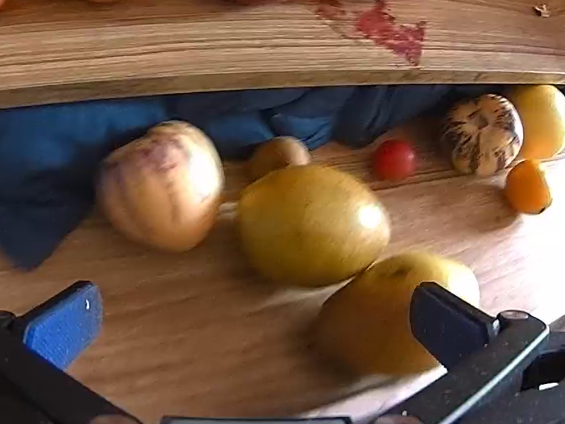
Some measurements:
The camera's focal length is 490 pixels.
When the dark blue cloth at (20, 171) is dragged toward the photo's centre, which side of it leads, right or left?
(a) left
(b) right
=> b
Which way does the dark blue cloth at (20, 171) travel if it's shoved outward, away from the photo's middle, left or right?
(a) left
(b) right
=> a
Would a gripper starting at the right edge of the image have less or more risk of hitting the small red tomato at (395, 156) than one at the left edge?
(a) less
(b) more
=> b
